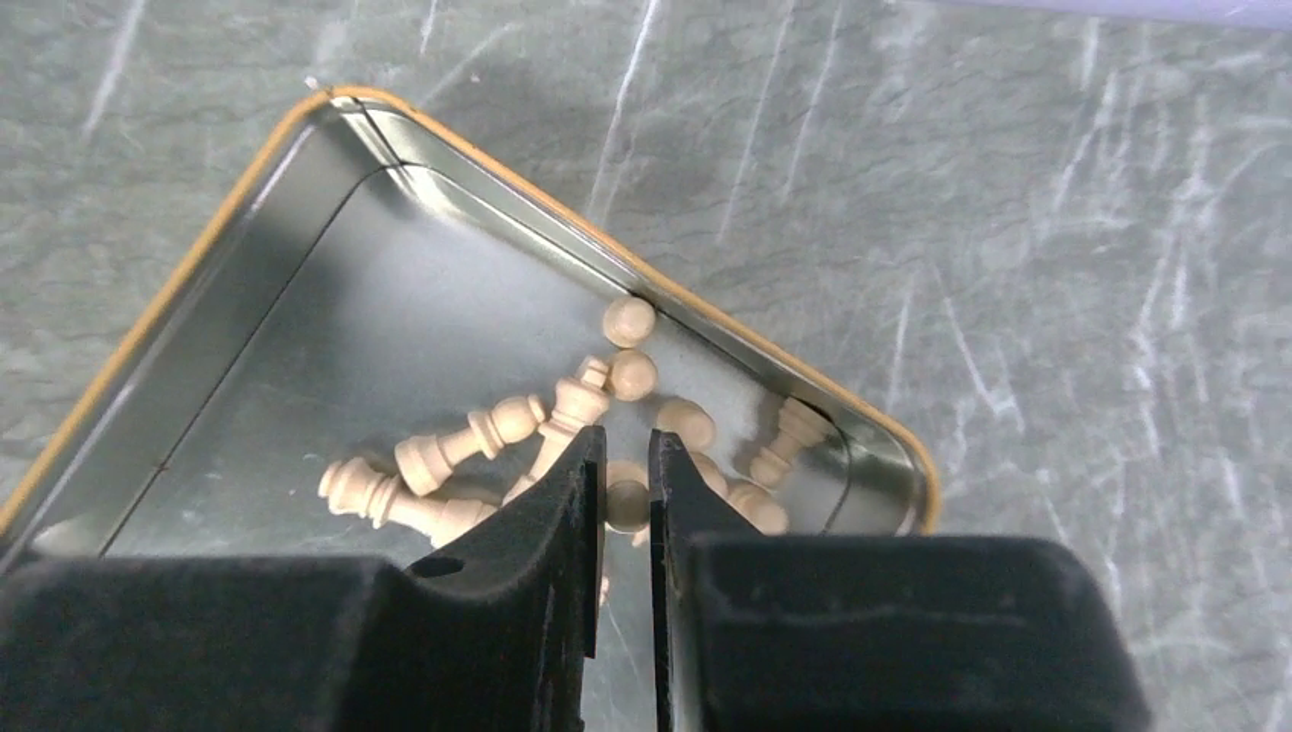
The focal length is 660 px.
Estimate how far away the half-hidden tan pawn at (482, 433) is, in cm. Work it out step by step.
True size ≈ 4.3 cm
Opposite edges: (403, 473), (542, 404)
Size in the image = √((542 − 403)² + (473 − 404)²) = 155 px
Depth = focal length × true size ÷ size in the image = 660 × 4.3 ÷ 155 = 18.3 cm
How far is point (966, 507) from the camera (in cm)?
22.8
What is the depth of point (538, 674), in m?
0.067
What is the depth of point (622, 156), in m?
0.215
